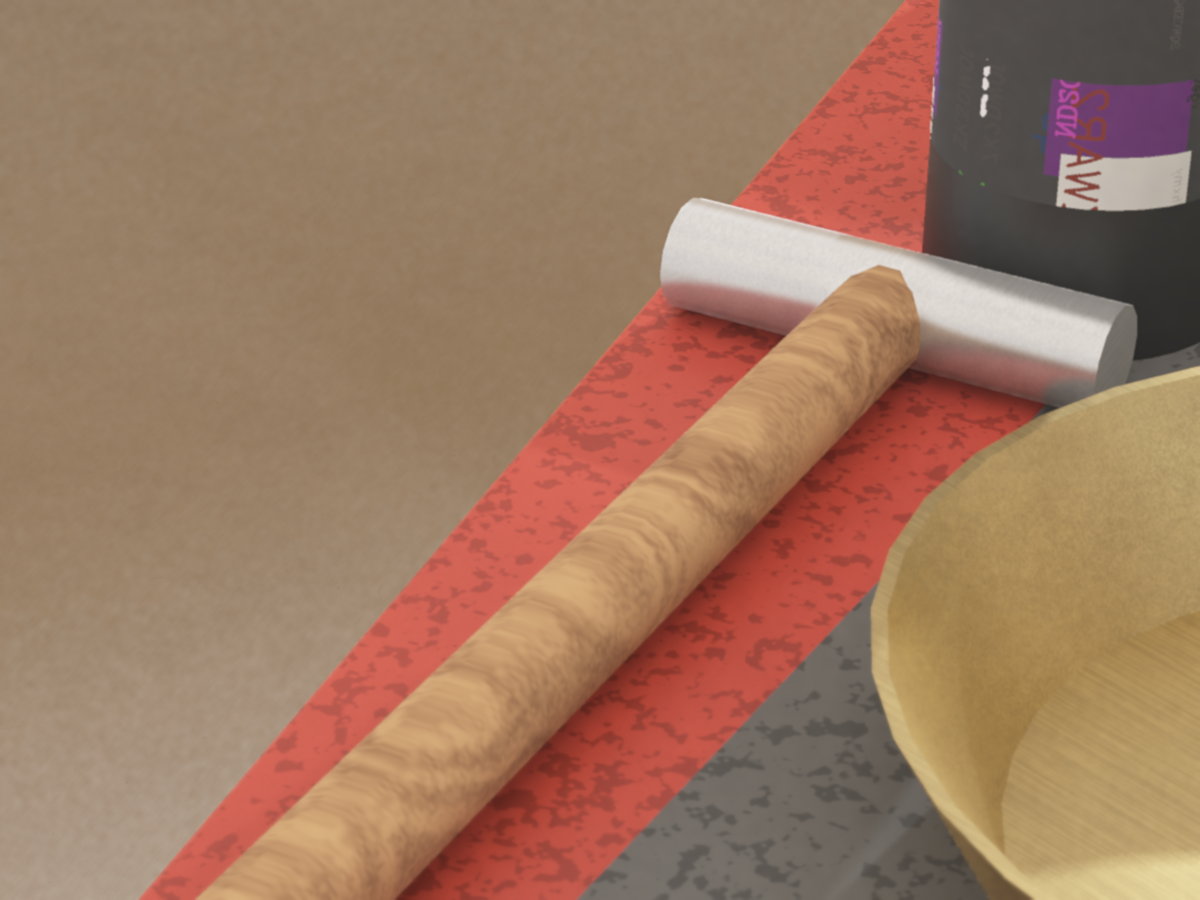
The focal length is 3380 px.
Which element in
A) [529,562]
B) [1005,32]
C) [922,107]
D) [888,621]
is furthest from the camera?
[922,107]

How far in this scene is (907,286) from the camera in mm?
778

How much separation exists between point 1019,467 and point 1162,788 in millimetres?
72

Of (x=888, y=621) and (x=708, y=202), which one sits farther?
(x=708, y=202)

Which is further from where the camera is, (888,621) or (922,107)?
(922,107)

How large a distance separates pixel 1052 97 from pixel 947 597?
0.165 metres

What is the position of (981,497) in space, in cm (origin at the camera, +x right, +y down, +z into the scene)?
(7.5, 0.9, 66.5)

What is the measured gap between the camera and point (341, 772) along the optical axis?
0.609 metres

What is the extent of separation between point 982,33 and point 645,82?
2485 mm

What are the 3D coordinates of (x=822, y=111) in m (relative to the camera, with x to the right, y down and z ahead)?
(0.061, -0.092, 0.920)

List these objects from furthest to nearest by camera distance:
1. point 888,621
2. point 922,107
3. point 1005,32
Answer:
point 922,107 → point 1005,32 → point 888,621

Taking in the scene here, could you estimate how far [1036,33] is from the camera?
0.761m

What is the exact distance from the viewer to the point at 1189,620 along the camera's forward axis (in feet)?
2.279

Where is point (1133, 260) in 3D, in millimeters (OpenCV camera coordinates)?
(124, -44, 785)

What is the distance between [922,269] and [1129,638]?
12.6cm

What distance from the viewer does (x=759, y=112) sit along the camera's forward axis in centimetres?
318.8

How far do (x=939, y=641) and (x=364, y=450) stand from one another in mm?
2009

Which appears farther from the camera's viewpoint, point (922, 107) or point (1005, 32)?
point (922, 107)

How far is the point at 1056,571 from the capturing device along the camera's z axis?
0.678 m

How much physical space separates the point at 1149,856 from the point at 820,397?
15.2 centimetres

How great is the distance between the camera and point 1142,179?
0.774 meters

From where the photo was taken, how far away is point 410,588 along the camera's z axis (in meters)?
0.709

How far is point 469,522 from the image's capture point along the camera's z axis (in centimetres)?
73.2
